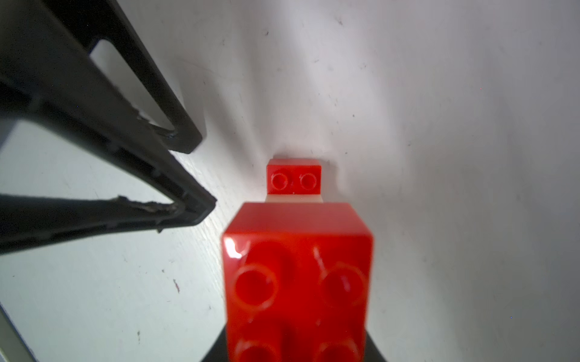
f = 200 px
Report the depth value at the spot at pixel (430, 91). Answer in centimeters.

13.3 cm

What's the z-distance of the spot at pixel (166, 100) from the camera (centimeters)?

11.1 cm

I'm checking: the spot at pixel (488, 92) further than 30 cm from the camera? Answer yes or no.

No

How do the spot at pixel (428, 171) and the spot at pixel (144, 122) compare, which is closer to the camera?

The spot at pixel (144, 122)

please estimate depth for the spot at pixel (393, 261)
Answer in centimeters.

14.7 cm

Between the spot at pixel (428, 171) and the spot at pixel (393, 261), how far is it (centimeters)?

6.4 cm

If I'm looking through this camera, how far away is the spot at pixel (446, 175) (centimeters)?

14.1 cm

